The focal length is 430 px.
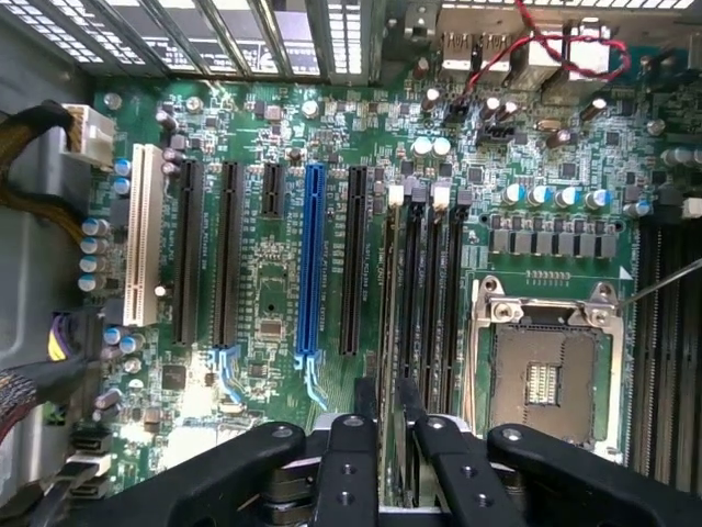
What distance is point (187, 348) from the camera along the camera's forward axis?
213 millimetres

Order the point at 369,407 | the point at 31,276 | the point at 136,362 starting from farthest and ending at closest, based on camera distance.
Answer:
the point at 136,362 → the point at 31,276 → the point at 369,407

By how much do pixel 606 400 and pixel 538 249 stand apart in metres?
0.08

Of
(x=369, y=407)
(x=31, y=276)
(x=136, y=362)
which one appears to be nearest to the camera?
(x=369, y=407)

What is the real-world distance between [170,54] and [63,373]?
5.59 inches

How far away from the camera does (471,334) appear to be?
0.19 m

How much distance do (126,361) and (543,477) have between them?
19.5 centimetres

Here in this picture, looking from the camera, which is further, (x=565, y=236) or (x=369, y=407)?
(x=565, y=236)

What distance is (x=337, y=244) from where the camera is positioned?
21.1 centimetres

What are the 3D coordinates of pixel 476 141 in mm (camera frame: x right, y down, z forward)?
(61, -62, 209)

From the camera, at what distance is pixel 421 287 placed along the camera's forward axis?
209 mm

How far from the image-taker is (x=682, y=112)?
0.687ft

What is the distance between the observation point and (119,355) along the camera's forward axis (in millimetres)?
206

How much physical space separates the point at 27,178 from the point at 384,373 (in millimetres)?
182

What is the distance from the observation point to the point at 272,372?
0.21 m

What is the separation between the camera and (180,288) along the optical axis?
20.4 cm

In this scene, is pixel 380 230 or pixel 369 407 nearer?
pixel 369 407

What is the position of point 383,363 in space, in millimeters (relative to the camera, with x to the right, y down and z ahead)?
(16, 46, 208)

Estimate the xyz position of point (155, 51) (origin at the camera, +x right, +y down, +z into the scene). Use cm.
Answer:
(-8.7, -9.7, 19.0)

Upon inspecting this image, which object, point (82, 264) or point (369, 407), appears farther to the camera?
point (82, 264)

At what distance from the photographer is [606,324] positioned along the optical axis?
204 millimetres

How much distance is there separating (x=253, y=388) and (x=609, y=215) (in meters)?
0.19

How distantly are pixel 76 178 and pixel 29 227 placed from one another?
3.5 cm
